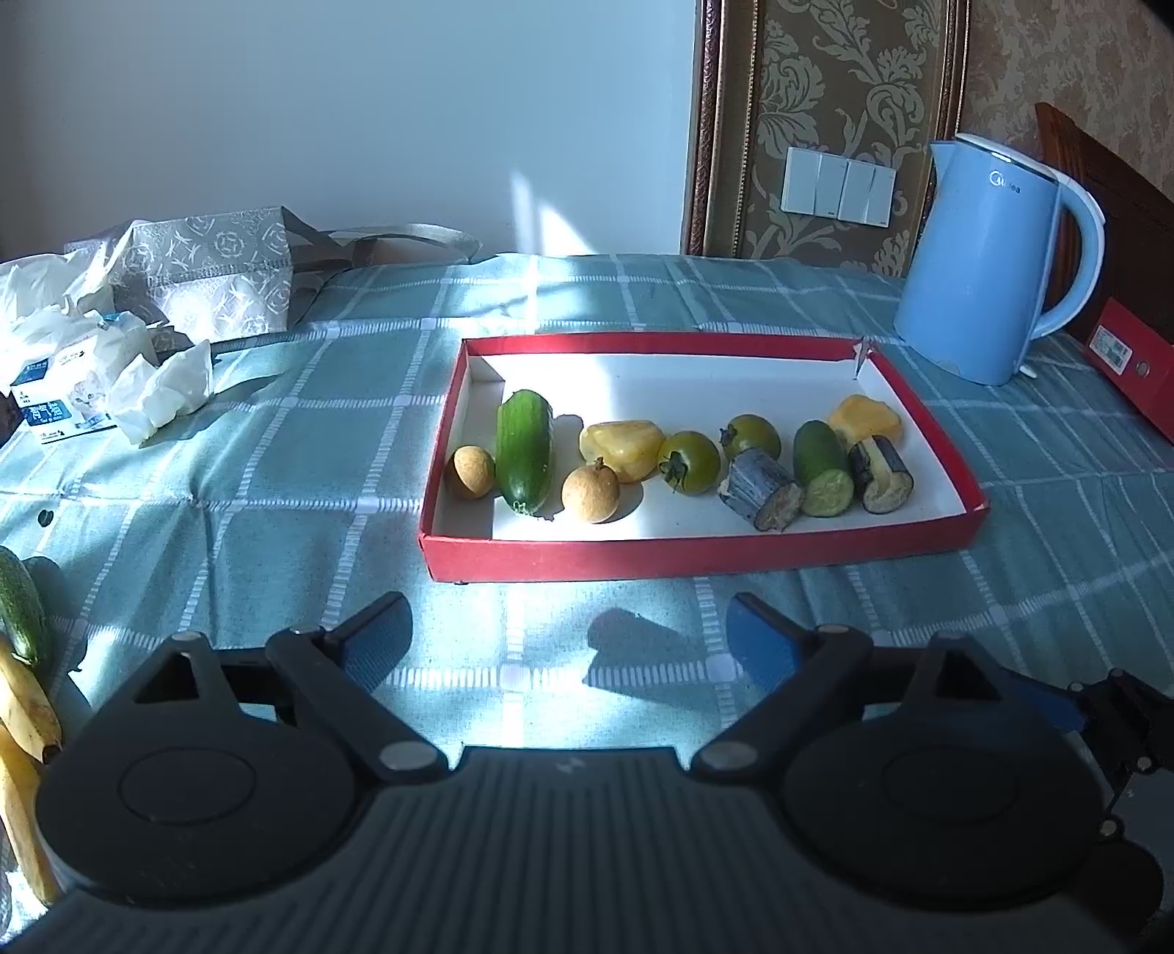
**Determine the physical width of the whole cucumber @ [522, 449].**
approximately 3.1 centimeters

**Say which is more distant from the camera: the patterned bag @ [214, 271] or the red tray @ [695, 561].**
the patterned bag

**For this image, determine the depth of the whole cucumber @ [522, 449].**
approximately 28.3 centimeters

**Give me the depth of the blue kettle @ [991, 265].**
approximately 36.4 centimeters

